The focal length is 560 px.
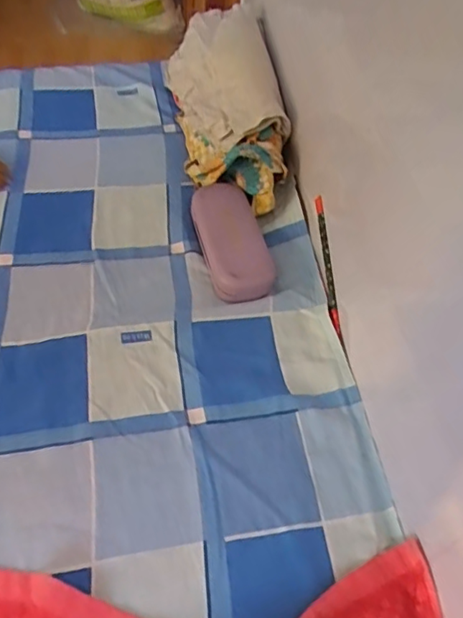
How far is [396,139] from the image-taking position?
640mm

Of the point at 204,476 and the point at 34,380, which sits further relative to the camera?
the point at 34,380

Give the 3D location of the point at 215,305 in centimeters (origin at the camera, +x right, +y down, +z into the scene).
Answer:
(-1.7, -0.4, 59.4)

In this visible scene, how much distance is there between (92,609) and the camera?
0.424 meters

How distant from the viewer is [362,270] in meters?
0.609

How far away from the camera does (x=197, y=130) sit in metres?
0.678

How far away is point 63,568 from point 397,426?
12.80 inches

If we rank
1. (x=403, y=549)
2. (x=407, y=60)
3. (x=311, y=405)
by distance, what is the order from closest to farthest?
(x=403, y=549)
(x=311, y=405)
(x=407, y=60)

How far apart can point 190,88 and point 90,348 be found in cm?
35.3

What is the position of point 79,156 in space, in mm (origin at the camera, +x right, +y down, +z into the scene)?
(-192, -193, 711)

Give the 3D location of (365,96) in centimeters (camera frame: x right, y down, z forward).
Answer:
(15.4, -24.4, 63.6)

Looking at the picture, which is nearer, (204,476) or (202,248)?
(204,476)

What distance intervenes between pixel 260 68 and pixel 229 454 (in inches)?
18.64

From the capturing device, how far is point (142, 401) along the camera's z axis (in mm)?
533

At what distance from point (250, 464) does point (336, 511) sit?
0.271ft

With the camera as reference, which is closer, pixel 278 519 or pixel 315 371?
pixel 278 519

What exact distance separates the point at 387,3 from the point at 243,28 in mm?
193

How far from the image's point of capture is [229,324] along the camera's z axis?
0.589 metres

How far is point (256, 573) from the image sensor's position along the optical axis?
1.472ft

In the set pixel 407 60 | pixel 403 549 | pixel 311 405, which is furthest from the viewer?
pixel 407 60

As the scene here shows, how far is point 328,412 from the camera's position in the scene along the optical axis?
1.755 feet

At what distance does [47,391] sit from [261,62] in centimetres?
47.2

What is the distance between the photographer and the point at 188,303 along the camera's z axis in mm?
597
